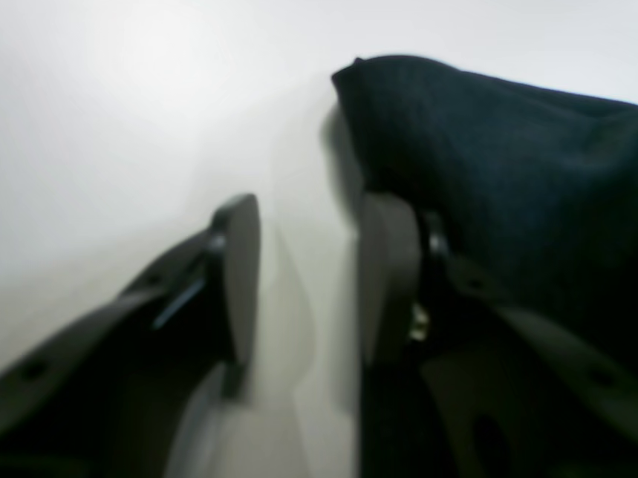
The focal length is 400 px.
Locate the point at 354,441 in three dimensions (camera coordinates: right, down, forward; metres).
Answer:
(0.010, 0.058, 0.115)

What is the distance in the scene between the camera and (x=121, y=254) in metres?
0.103

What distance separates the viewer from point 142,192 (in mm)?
106

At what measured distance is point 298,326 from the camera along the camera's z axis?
11.4 centimetres

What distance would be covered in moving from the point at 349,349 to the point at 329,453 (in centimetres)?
2.9

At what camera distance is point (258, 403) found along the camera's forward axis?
0.359 feet

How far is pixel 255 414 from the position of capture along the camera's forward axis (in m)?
0.109

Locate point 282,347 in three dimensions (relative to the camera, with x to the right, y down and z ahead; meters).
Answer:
(-0.010, 0.030, 0.112)

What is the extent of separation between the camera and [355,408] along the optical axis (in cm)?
11.5

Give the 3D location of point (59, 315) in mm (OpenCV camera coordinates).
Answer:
(-64, 19, 98)

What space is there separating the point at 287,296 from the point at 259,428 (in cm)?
3.7

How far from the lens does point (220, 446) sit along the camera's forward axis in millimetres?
106

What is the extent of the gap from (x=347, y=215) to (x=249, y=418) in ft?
0.207

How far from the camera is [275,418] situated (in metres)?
0.110

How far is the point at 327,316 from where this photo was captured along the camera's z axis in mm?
116
